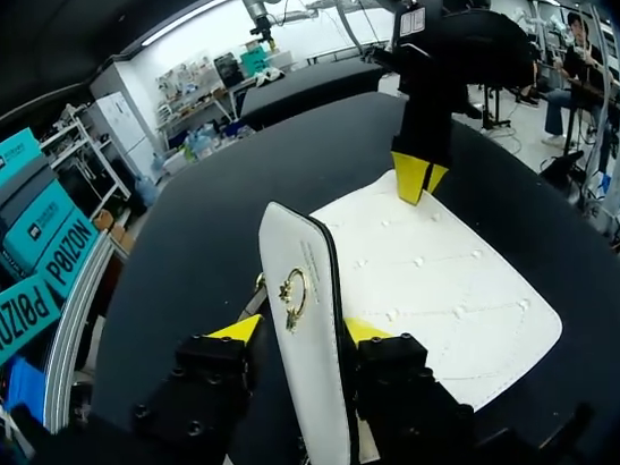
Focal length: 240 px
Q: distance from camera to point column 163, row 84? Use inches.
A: Close to 139.0 in.
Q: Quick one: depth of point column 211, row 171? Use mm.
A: Somewhere near 530 mm.
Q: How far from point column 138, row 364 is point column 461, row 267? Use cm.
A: Close to 33.5 cm.
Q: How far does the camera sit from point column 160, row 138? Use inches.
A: 146.2 in or so.
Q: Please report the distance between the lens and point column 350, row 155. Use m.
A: Roughly 0.358 m.
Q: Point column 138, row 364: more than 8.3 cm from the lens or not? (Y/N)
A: Y
